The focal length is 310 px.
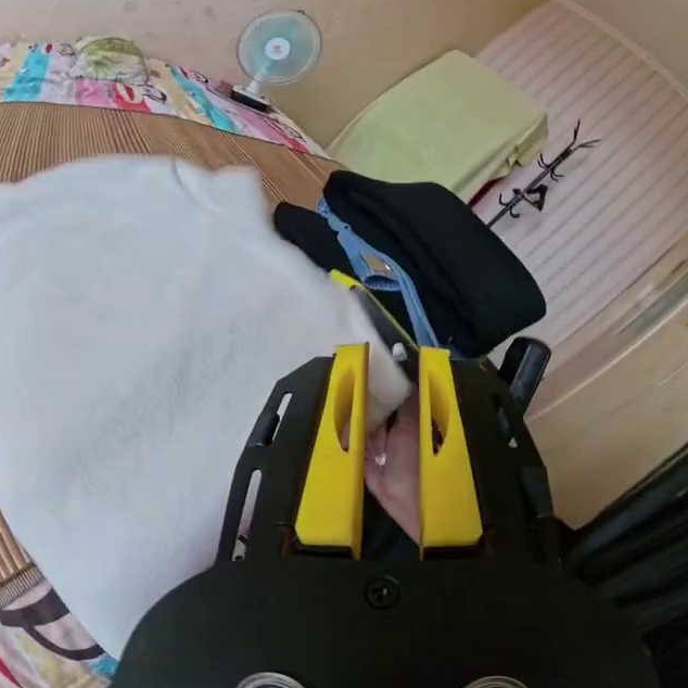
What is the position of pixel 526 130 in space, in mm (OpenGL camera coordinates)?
(1417, 1797, -1872)

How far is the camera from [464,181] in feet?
7.17

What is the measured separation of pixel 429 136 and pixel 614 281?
6.732 feet

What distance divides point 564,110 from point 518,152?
790 millimetres

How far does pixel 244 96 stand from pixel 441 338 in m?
1.83

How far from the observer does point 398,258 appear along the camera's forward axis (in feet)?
1.60

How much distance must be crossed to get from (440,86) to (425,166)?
33.11 inches

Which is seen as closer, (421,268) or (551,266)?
(421,268)

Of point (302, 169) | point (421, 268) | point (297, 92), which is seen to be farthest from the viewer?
point (297, 92)

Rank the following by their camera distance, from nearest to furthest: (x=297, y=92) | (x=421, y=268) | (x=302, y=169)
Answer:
(x=421, y=268) < (x=302, y=169) < (x=297, y=92)

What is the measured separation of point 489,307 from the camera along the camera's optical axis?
447mm

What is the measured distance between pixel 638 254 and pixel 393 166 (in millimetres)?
2337

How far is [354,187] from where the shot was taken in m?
0.52

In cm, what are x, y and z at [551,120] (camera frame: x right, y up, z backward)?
(181.1, 212.4, -196.4)

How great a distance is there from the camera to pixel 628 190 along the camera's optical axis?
5.707 feet

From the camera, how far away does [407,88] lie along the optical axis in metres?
2.18

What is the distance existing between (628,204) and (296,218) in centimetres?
301.3

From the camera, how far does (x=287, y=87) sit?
1780 mm

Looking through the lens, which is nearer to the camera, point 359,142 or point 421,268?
point 421,268

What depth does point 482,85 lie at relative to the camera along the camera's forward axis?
1.93m

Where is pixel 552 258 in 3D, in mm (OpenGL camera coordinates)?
(1781, 770, -2200)

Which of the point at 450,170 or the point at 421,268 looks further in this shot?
the point at 450,170

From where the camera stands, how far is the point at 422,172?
2274mm
